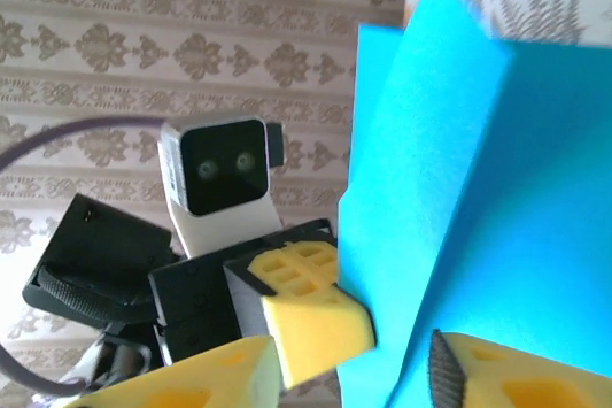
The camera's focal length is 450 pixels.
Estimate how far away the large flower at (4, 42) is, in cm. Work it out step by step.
Physical size: about 5.7 cm
Opposite edges: (4, 18), (4, 61)
Size in the image = 61 - 18 = 43 px
Depth = focal length * physical size / size in the image = 450 * 5.7 / 43 = 59.7 cm
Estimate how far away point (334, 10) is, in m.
0.70
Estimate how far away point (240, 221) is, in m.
0.21
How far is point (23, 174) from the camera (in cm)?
64.1
